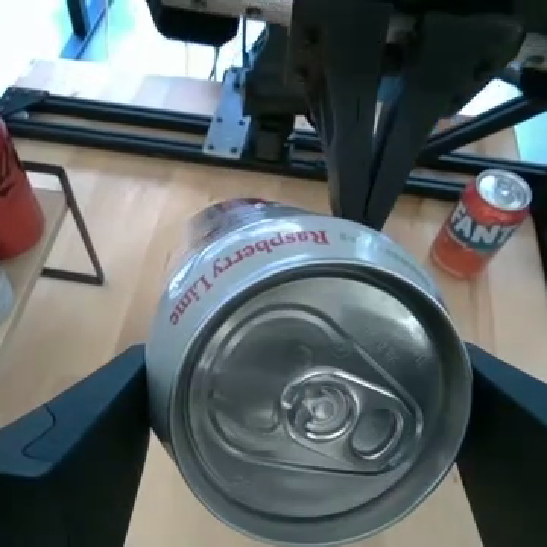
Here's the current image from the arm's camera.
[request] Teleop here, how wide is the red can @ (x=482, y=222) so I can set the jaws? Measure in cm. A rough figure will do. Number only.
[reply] 6
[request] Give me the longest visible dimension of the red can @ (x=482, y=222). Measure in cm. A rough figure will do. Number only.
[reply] 12
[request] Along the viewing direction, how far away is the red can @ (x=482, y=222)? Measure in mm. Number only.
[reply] 493
